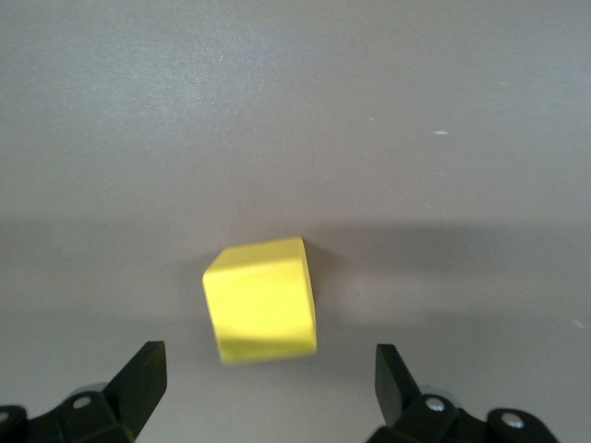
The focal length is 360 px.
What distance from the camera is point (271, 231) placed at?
21.3 cm

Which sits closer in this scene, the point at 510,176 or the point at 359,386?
the point at 510,176

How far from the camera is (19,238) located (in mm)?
217

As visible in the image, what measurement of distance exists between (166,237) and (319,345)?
11.6 cm

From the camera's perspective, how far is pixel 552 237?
8.27 inches

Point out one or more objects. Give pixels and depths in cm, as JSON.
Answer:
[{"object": "yellow block", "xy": [263, 301], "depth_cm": 16.6}]

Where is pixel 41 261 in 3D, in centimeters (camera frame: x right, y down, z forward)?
(-15.9, 2.4, 21.9)

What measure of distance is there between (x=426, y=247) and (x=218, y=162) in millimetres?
132

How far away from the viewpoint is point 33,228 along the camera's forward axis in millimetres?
216

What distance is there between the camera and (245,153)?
0.21 m

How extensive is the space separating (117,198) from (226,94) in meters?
0.09

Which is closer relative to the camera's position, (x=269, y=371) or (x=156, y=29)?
(x=156, y=29)

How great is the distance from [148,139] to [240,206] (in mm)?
65

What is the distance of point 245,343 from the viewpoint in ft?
0.56

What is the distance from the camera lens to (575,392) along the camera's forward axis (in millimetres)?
227

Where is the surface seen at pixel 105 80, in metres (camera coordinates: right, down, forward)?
(-0.109, -0.080, 0.200)

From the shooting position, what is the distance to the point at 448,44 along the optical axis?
0.634ft
